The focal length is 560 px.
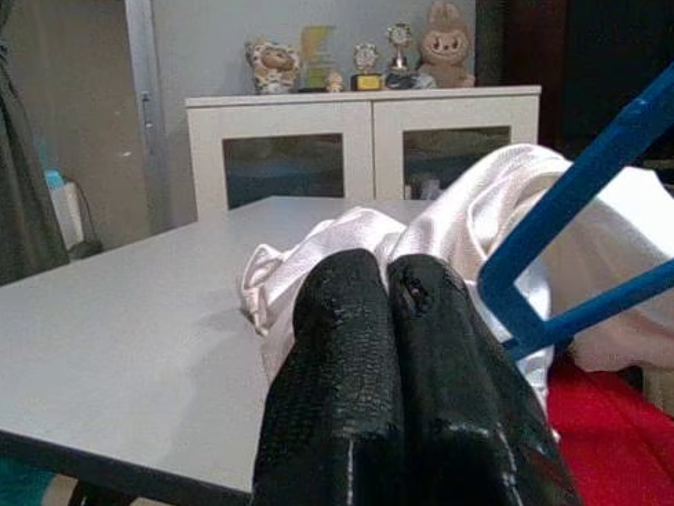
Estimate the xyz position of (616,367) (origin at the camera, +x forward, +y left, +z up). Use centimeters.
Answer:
(19.2, -9.7, -4.0)

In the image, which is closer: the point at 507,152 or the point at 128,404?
the point at 507,152

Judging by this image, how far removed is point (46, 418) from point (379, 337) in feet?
0.892

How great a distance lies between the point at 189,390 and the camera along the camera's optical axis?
0.989 feet

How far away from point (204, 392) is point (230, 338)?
0.073 meters

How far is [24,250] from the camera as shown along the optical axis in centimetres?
123.1

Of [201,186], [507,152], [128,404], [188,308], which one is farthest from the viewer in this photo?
[201,186]

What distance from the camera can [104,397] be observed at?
301 millimetres

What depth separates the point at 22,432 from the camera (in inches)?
10.65

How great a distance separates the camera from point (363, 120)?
1.131m

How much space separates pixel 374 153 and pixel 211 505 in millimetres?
985

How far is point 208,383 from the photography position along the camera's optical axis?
12.17 inches

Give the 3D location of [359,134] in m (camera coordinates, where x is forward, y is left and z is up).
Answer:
(1.136, -0.046, 0.241)

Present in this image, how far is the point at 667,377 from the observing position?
19.1cm

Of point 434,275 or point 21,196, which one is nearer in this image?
point 434,275

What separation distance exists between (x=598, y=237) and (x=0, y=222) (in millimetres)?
1350

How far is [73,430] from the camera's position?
0.269m

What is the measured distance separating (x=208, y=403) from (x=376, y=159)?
92.1cm

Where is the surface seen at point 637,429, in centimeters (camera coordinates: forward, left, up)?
(17.8, -9.6, -5.6)

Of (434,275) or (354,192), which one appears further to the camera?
(354,192)

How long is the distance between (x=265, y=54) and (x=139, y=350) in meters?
1.167

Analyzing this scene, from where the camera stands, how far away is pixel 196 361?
0.338m

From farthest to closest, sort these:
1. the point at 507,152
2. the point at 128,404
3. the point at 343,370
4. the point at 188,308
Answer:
the point at 188,308
the point at 128,404
the point at 507,152
the point at 343,370
